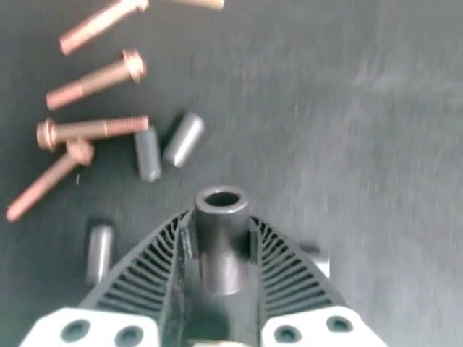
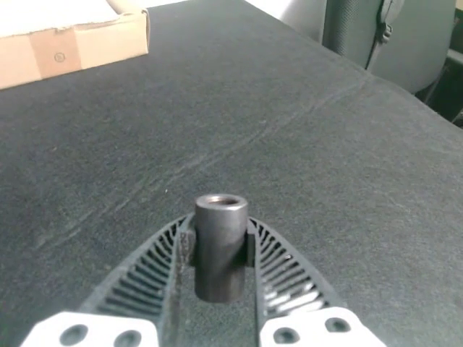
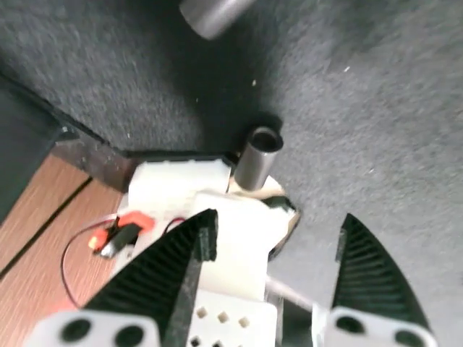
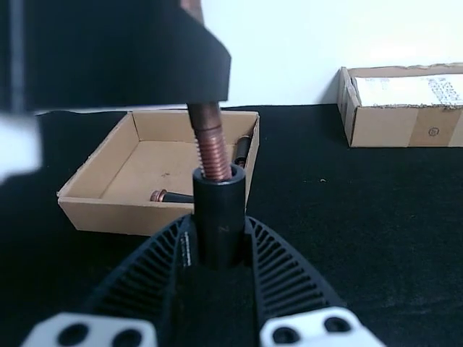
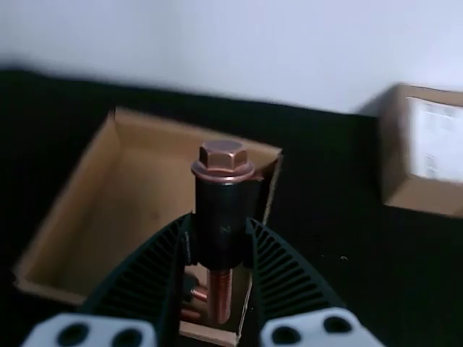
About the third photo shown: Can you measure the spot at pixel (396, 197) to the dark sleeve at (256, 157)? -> 9.3 centimetres
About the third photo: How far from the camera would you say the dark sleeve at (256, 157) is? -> 15.5 centimetres
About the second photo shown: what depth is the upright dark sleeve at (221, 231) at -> 11.6 centimetres
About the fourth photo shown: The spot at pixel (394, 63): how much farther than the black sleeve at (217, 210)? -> 31.7 centimetres
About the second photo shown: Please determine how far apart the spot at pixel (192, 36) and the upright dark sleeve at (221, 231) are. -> 40.2 centimetres
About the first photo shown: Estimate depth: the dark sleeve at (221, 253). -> 12.0 centimetres
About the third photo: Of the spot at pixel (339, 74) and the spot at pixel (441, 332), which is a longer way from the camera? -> the spot at pixel (441, 332)
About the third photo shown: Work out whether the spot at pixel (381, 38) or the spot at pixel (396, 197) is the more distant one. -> the spot at pixel (396, 197)
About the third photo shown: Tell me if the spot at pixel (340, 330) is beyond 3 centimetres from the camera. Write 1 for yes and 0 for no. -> 1
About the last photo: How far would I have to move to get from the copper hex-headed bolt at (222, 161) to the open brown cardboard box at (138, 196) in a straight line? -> 21.0 centimetres
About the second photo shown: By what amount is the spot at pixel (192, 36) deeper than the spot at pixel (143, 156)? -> 16.0 centimetres
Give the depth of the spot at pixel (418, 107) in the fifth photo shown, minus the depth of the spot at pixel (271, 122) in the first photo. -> 7.7 centimetres
